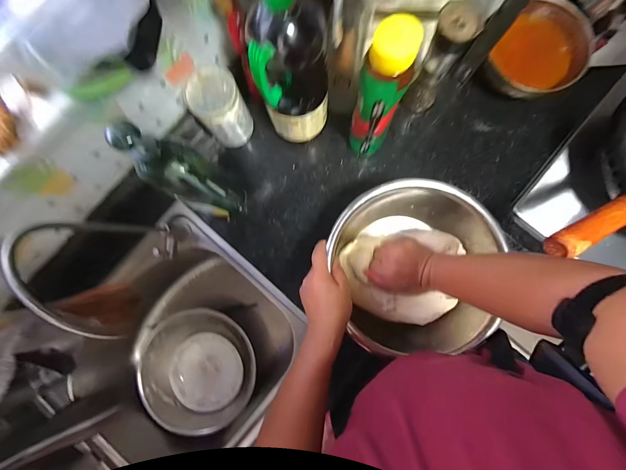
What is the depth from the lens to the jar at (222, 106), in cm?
50.5
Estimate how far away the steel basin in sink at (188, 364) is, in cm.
68.2
